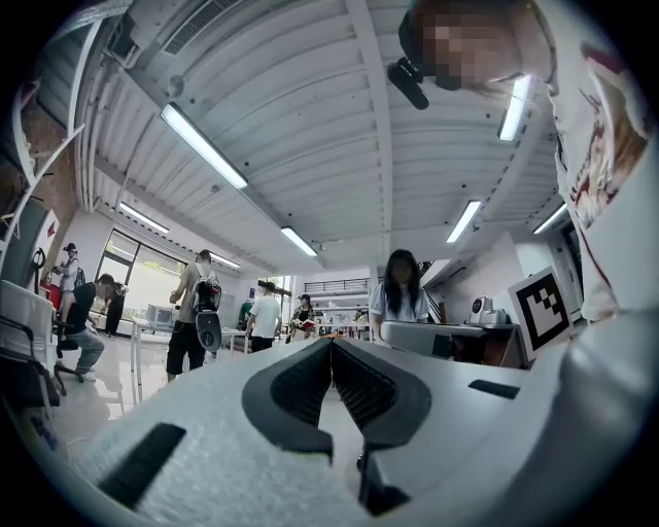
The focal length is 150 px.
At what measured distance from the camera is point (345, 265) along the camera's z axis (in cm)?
475.1

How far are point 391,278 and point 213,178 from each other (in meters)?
2.76

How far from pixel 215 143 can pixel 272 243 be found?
8.545 ft

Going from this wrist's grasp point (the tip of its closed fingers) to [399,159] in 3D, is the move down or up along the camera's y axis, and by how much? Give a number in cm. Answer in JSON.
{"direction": "up", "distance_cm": 139.6}

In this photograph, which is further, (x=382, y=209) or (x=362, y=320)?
(x=362, y=320)

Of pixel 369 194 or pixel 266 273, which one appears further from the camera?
pixel 266 273

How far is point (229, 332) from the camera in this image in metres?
2.78

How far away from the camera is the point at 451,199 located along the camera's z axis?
7.270 feet

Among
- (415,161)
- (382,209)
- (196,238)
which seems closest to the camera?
(415,161)

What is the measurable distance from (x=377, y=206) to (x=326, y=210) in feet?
2.92

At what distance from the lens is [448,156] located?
4.994ft

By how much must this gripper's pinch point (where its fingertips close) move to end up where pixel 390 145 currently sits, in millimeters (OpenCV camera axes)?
(639, -1290, 1241)

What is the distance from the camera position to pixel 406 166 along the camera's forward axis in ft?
5.83

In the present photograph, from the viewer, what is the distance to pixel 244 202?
2.41 metres

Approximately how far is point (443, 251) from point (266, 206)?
4.68 metres

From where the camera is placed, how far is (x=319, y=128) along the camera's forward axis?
1.38m

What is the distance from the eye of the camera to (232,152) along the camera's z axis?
154.8 cm

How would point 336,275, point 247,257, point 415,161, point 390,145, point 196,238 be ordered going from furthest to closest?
point 336,275 > point 247,257 > point 196,238 > point 415,161 > point 390,145

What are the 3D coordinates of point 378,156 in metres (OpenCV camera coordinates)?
(0.617, -1.333, 1.692)

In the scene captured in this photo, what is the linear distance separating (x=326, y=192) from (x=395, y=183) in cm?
106.2

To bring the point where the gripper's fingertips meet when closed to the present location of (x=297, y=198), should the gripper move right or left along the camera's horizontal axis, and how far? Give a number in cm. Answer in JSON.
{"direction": "left", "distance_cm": 53.0}

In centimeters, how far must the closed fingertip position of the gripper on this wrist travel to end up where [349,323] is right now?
395.1

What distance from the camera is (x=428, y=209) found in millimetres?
2528

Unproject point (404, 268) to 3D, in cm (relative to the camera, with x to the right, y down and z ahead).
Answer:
(64.0, 4.7, 125.6)

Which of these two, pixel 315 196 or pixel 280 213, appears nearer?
pixel 315 196

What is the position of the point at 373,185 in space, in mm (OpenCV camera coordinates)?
(656, -1151, 2142)

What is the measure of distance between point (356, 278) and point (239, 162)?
438.5 centimetres
